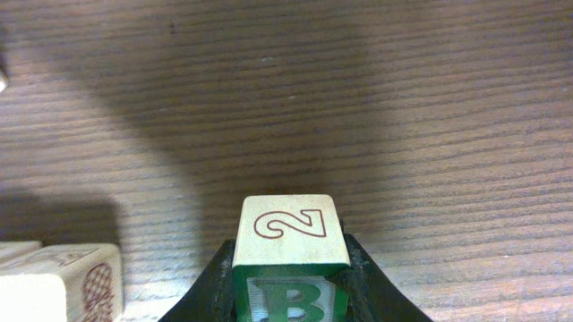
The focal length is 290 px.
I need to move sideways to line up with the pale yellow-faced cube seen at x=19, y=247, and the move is 9.5 centimeters left.
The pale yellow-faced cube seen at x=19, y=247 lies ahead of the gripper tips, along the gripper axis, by 0.8 centimeters.
